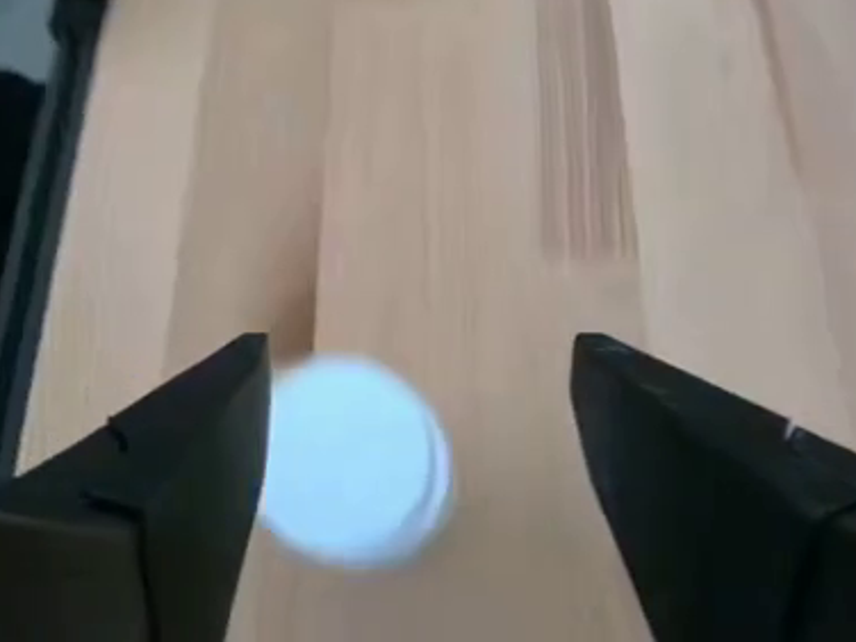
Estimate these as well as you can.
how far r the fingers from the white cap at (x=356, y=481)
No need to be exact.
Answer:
4 centimetres
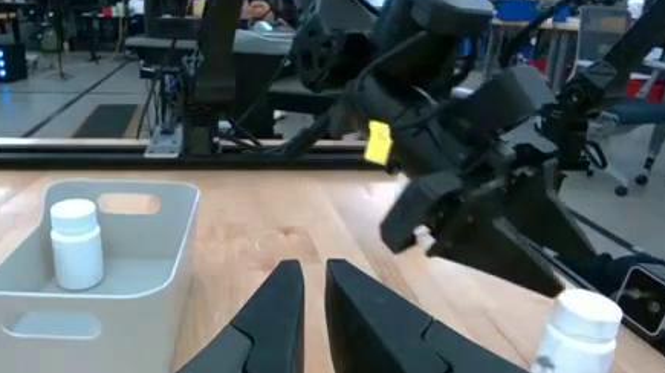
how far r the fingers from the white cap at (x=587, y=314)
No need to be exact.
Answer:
25 centimetres
